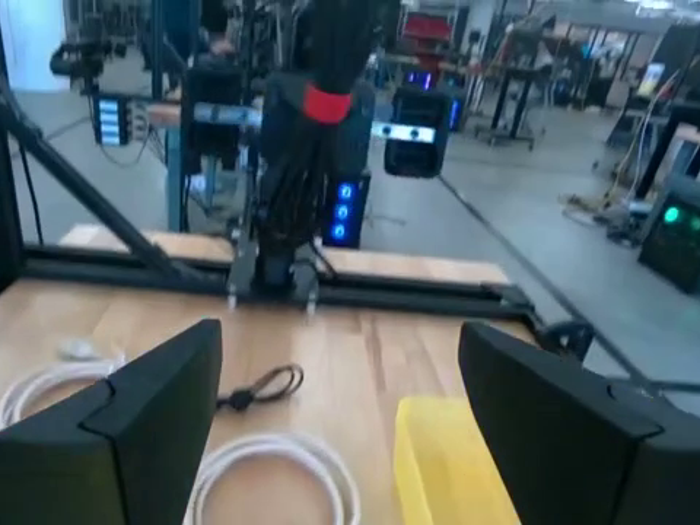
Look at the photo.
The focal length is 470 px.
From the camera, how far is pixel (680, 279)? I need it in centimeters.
296.1cm
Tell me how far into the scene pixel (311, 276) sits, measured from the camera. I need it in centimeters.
66.4cm
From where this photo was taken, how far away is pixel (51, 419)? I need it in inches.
2.3in
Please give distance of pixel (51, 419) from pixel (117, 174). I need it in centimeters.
342.4cm
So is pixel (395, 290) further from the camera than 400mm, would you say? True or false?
true
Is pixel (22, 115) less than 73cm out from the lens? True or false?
true
